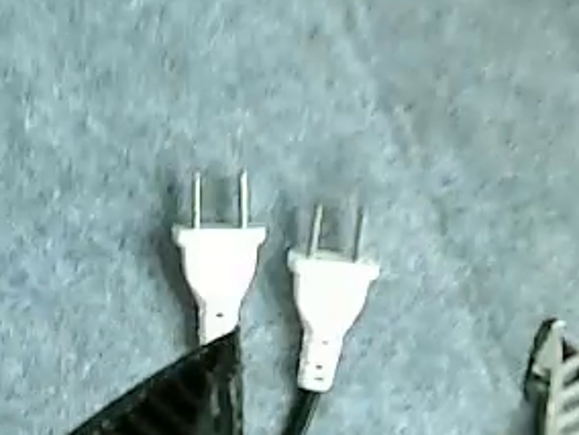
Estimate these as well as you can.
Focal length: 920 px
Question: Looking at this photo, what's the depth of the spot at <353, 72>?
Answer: Approx. 25.6 cm

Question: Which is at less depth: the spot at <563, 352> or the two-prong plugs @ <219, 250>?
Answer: The spot at <563, 352>

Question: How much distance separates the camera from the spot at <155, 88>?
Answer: Approx. 25.0 cm

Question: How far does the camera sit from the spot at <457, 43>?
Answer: Approx. 25.9 cm

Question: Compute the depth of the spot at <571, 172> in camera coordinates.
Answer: Approx. 26.5 cm

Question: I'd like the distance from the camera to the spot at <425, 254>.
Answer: Approx. 26.2 cm

